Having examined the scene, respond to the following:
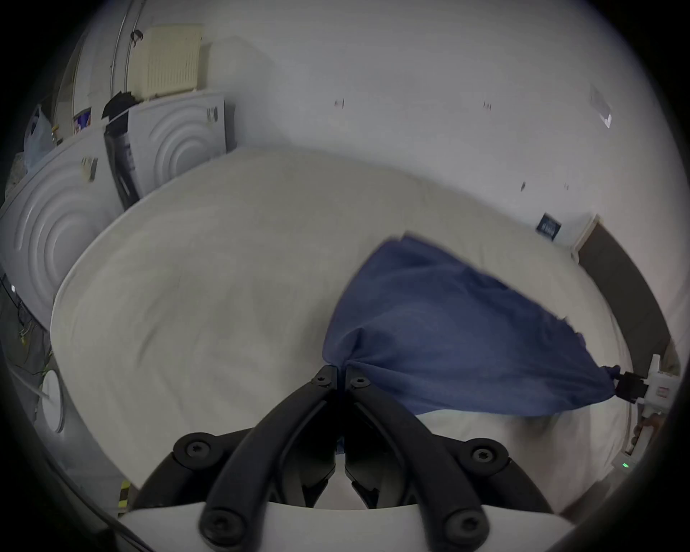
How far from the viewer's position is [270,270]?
0.297 meters

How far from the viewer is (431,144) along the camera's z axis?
750 mm

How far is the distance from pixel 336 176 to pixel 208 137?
29.91 inches

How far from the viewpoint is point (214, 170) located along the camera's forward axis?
550 mm

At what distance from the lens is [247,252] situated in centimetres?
31.4

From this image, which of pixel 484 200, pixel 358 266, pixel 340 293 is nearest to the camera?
pixel 340 293

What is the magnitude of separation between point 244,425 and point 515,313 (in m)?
0.444

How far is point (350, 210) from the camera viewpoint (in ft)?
1.475

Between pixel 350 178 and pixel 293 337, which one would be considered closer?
pixel 293 337

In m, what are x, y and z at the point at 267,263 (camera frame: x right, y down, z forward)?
(-0.121, -0.022, 0.305)

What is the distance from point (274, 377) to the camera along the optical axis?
0.650 feet

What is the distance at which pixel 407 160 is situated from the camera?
2.745 ft

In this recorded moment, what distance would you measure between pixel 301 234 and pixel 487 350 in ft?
1.193

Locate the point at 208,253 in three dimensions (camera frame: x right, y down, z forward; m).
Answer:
(-0.235, -0.041, 0.299)

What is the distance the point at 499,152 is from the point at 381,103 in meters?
0.588

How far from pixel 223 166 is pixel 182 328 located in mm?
632

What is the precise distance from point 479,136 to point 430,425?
1054 millimetres

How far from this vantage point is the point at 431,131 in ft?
2.325

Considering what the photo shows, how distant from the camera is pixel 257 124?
2.796 ft

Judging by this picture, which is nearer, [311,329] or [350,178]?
[311,329]

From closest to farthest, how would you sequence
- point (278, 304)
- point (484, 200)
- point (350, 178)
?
point (278, 304)
point (350, 178)
point (484, 200)

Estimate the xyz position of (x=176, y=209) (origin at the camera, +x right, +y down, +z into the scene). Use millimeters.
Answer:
(-420, -169, 376)

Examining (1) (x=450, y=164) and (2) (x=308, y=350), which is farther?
(1) (x=450, y=164)
